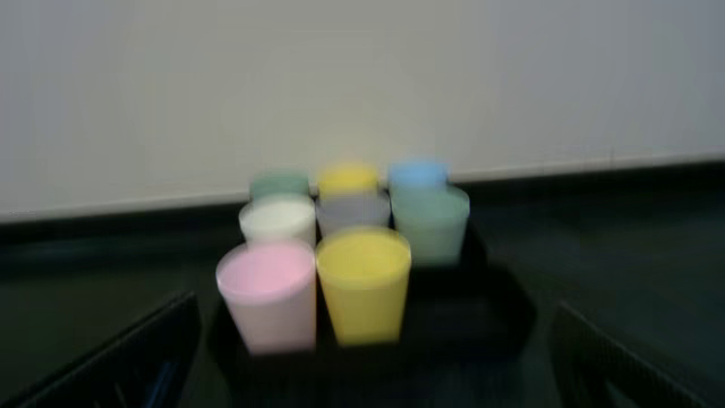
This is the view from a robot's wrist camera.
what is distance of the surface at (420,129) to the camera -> About 0.49 m.
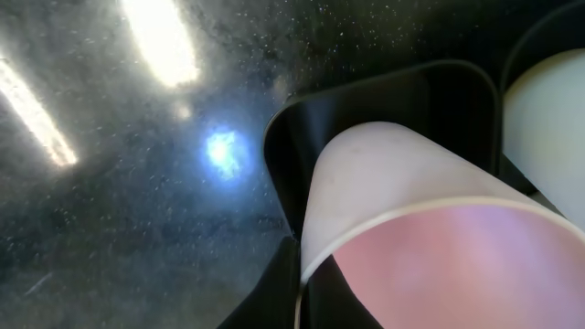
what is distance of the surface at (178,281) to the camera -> About 0.21 m.
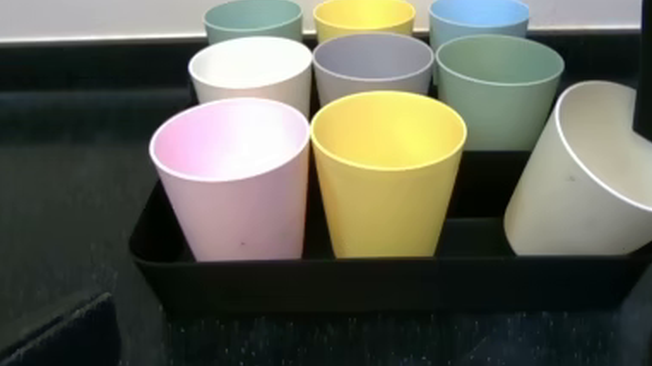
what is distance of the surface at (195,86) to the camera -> About 0.33 m.
